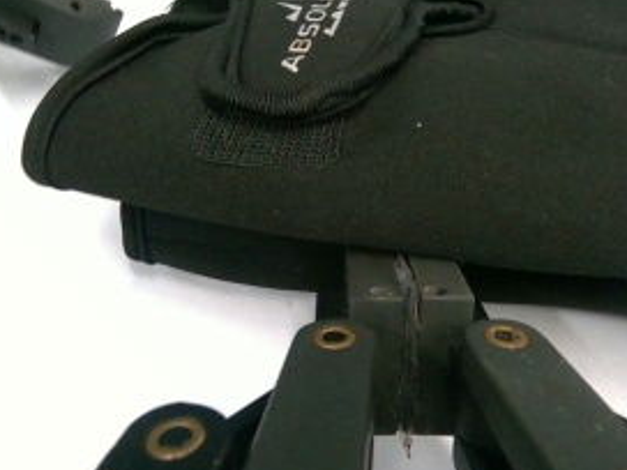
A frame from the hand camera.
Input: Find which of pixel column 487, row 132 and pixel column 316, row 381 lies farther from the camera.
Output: Pixel column 487, row 132
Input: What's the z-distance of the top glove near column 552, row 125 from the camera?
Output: 0.082 m
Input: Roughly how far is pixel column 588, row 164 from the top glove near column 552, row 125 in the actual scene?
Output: 0.009 m
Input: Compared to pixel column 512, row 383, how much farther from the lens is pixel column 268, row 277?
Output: 0.045 m
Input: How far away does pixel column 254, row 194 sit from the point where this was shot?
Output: 0.085 m
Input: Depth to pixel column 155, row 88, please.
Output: 0.094 m
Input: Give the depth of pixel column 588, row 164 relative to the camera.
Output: 0.079 m
